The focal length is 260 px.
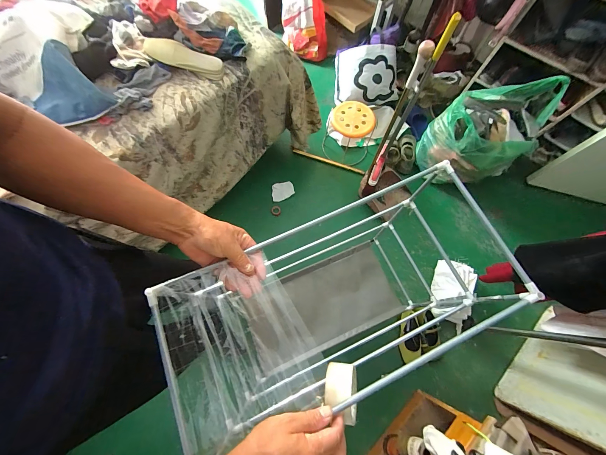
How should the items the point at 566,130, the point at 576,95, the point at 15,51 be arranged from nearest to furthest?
the point at 15,51, the point at 576,95, the point at 566,130

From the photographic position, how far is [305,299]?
3.029ft

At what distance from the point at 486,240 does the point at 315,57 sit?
169.0 centimetres

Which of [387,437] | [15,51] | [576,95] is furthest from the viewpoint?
[576,95]

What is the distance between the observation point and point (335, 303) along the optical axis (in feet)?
2.989

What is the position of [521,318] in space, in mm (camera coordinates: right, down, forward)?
(1165, 485, 1367)

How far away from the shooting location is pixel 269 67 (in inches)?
37.50

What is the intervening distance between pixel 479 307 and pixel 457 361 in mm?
370

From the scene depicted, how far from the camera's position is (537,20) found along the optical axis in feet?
3.801

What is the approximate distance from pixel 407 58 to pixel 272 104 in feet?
3.627

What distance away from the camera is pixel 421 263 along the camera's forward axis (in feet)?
4.800

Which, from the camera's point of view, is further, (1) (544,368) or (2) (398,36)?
(2) (398,36)

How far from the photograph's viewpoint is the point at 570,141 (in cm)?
147.9

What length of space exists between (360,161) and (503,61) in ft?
2.893

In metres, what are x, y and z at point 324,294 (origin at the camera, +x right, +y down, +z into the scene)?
(0.076, 0.241, 0.926)

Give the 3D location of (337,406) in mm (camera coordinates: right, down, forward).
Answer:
(48, 250, 359)

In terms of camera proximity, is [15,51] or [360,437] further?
[360,437]

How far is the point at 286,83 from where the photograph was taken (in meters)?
1.016

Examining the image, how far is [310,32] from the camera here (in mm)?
1783

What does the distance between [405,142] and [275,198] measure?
876 millimetres

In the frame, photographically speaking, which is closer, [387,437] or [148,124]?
[148,124]

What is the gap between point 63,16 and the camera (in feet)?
2.481

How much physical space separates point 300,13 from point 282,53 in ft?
3.344
